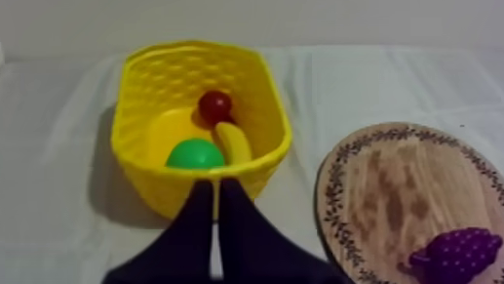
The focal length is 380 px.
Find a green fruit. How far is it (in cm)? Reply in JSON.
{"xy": [194, 154], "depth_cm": 43.0}
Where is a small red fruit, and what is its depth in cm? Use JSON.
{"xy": [214, 104], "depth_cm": 53.1}
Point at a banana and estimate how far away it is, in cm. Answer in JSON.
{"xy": [233, 143], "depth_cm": 47.7}
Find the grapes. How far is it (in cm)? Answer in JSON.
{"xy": [453, 254], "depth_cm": 32.9}
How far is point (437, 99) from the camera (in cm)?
58.1
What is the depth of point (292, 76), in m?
0.639
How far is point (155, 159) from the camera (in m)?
0.501
